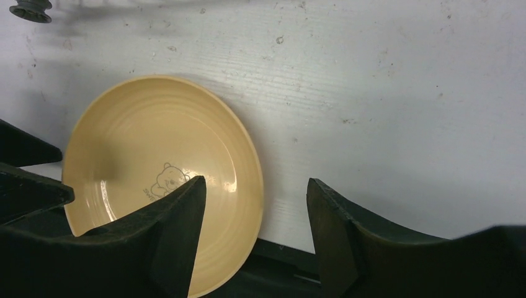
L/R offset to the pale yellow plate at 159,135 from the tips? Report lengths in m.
Left: 0.094 m.
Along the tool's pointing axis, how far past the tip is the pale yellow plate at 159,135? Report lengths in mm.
94 mm.
